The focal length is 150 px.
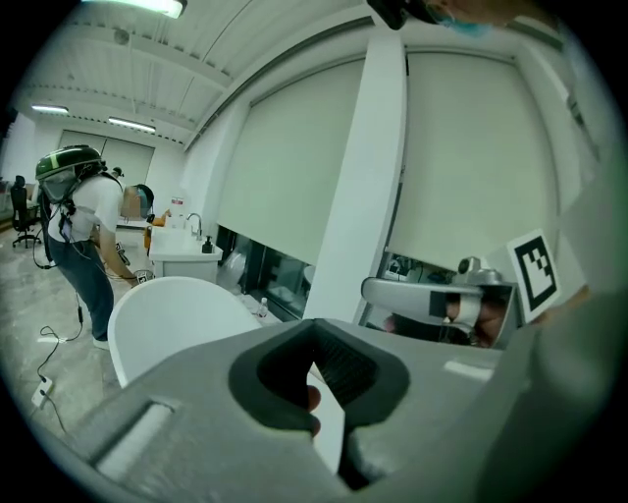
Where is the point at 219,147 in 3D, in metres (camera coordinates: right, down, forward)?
(-1.087, -1.160, 1.320)

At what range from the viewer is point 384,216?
1.467ft

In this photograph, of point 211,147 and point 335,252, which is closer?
point 335,252

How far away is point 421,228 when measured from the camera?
20.42 inches

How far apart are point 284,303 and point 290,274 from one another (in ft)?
0.889

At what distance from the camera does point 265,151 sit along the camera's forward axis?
1071 millimetres

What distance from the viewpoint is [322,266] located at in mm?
565

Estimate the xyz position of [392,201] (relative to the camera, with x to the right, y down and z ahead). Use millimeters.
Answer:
(282, -174, 491)

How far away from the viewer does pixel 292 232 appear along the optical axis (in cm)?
85.5

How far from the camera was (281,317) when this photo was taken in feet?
3.509

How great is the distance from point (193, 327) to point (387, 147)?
1.315 metres

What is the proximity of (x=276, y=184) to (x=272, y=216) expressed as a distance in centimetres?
23.3

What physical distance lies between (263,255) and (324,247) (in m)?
0.894

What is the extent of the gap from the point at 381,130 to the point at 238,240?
168.0 centimetres

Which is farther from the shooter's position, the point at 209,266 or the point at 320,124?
the point at 209,266

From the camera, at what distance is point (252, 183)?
1136 mm

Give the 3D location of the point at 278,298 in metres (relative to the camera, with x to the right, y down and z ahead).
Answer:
(-0.330, 0.442, 1.283)

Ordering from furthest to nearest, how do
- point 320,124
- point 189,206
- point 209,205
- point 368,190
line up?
point 189,206 → point 209,205 → point 320,124 → point 368,190

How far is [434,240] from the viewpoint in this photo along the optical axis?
19.26 inches

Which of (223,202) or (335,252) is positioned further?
(223,202)

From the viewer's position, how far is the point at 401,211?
564mm

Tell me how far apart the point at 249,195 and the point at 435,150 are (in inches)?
49.93

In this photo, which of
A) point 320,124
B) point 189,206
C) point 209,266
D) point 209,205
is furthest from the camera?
point 189,206
